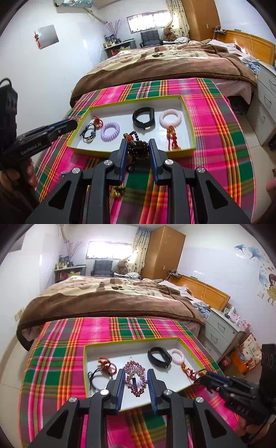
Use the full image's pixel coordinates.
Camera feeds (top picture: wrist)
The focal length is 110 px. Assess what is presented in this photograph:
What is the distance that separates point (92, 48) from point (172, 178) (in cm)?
257.9

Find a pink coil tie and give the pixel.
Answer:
(170, 118)

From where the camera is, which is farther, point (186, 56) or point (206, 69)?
point (186, 56)

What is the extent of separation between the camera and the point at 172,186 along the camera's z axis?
5.2cm

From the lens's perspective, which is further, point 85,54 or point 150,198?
point 85,54

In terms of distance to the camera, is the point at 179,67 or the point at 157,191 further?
the point at 179,67

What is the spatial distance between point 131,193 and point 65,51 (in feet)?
6.624

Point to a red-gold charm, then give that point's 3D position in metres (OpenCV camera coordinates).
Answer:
[173, 137], at (0.068, 0.042, 0.186)

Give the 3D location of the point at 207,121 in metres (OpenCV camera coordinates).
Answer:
(0.163, 0.012, 0.206)

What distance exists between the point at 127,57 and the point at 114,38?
1940mm

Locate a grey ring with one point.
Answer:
(63,175)

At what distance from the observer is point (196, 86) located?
1.032 ft

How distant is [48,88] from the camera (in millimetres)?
1066

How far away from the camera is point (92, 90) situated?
781 mm

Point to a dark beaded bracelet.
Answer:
(138,148)

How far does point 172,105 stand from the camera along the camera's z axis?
0.262 metres

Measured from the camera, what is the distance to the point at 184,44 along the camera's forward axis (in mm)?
1062

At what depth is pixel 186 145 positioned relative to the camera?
18.1 cm

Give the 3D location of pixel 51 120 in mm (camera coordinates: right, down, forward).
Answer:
(-1204, 69, 1126)

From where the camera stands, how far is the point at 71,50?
1360mm

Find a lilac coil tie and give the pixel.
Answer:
(110, 129)

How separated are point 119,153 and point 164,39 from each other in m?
2.858

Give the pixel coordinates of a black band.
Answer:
(144, 118)
